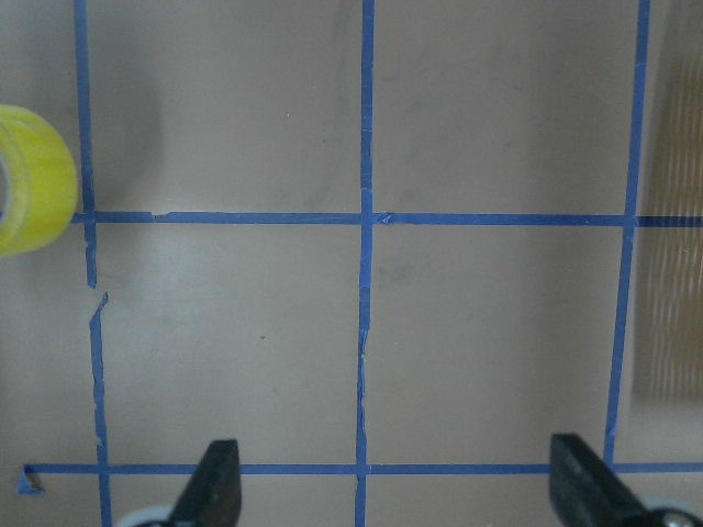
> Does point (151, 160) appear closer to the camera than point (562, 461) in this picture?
No.
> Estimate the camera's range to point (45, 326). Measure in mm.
Approx. 464 mm.
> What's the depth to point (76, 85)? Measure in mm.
Approx. 437 mm.
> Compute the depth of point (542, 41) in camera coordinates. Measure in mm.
Approx. 439 mm.
